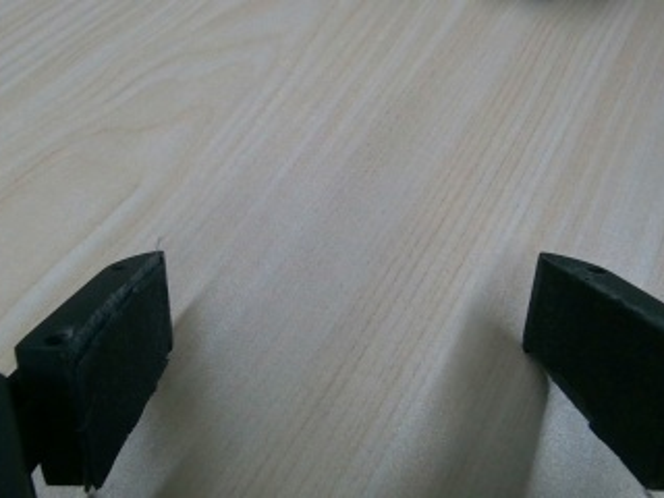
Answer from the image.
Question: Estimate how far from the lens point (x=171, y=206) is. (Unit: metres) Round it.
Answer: 0.12

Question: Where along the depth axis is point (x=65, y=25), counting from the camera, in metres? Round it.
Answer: 0.15

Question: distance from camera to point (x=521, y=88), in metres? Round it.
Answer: 0.14

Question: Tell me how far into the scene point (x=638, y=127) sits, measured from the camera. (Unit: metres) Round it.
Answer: 0.14

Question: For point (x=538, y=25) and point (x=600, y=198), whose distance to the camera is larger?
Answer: point (x=538, y=25)

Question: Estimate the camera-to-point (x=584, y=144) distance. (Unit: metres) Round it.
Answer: 0.13

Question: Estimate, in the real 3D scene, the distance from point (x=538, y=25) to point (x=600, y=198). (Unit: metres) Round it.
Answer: 0.07

